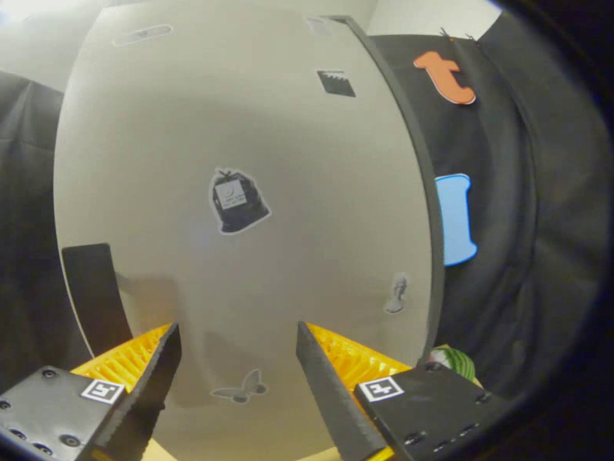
From the lens, the spot at (412, 94) is about 692 mm away.
From the spot at (462, 235) to the spot at (455, 270) it is 129 mm.
From the viewpoint of this photo, the spot at (390, 57) is 690 mm away.
